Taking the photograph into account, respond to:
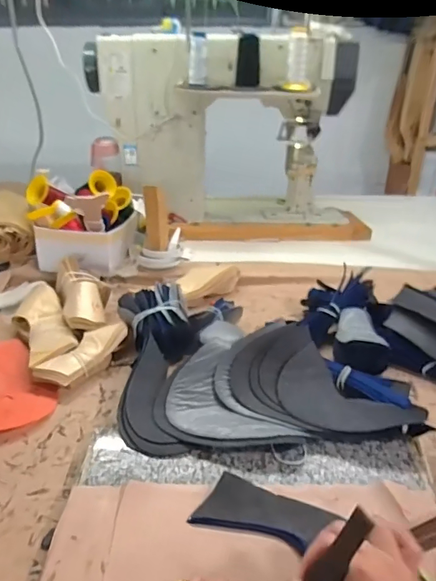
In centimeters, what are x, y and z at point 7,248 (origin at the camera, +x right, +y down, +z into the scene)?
(-43.5, -8.6, 94.1)

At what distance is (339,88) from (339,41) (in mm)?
91

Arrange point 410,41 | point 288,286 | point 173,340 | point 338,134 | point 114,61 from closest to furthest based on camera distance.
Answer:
1. point 173,340
2. point 288,286
3. point 114,61
4. point 410,41
5. point 338,134

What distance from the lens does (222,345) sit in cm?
64.2

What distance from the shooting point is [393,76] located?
81.74 inches

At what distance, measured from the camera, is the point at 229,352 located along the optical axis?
0.64 m

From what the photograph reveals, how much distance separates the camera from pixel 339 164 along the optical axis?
7.558 feet

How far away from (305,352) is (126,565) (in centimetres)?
33.8

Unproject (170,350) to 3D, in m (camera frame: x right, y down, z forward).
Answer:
(-0.075, 0.094, 0.718)

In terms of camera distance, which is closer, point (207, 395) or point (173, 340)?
point (207, 395)

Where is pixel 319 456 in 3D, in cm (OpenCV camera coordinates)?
(12.0, 19.7, 54.1)

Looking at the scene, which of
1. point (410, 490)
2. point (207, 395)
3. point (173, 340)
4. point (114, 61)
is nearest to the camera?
point (410, 490)

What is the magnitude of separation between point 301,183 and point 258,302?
41.6 cm

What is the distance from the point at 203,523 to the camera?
1.519 feet

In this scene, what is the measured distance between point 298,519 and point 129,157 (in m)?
0.85

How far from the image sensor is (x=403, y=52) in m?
2.01

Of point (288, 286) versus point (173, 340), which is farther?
point (288, 286)

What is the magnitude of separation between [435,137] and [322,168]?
52.6cm

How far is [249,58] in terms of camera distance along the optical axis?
0.92 m

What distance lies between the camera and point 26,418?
0.61m

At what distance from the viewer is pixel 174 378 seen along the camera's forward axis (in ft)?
2.02

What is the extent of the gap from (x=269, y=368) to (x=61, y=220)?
20.25 inches

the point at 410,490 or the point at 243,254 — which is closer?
the point at 410,490
